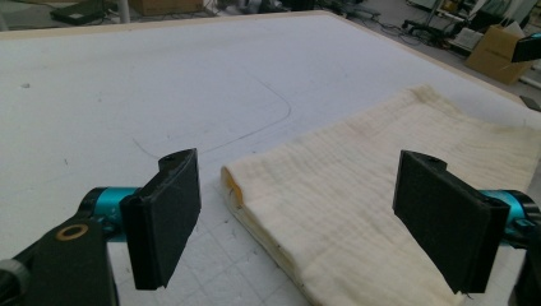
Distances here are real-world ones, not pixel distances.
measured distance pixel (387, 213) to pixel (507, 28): 323.6 centimeters
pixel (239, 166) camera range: 19.0 centimeters
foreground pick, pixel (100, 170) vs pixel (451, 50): pixel (100, 170)
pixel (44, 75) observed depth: 23.4 centimeters
